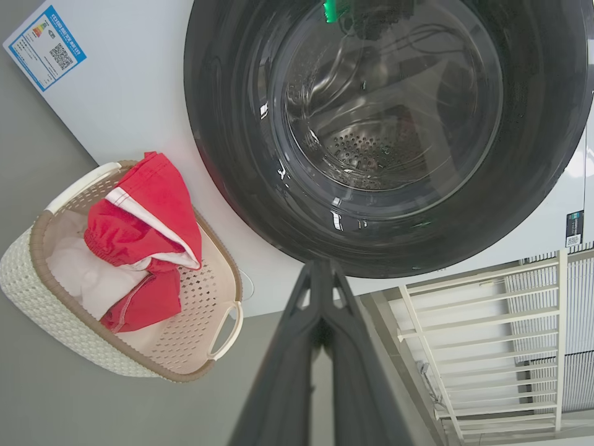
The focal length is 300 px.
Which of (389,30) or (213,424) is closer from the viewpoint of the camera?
(389,30)

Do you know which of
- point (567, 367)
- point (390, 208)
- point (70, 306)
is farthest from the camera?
point (567, 367)

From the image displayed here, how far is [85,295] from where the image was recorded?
0.422 metres

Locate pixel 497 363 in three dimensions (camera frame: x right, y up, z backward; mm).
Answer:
(1315, -922, -1763)

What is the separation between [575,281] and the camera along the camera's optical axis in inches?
54.41

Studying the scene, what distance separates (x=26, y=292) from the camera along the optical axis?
36.8 cm

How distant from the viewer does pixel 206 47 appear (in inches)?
15.58

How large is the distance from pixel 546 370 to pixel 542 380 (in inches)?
3.85

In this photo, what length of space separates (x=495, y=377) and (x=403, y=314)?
88.0 cm

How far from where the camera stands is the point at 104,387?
1.545ft

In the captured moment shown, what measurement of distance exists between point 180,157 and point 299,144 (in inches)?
7.86

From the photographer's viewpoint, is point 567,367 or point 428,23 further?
point 567,367

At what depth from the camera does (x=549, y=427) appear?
182.1cm

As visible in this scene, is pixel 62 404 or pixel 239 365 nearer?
pixel 62 404

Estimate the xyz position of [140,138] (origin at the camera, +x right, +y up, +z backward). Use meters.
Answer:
(-0.250, 0.136, -0.514)

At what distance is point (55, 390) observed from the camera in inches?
16.26

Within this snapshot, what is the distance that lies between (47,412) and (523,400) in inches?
102.46

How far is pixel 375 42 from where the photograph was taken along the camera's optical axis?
14.88 inches

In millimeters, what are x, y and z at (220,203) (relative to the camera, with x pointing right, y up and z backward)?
(-127, 33, -527)

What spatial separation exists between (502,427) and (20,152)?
2.889 metres

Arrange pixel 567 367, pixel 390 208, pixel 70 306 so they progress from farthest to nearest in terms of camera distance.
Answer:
pixel 567 367, pixel 390 208, pixel 70 306

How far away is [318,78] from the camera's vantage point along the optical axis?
416 mm

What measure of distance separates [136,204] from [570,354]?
2.405m
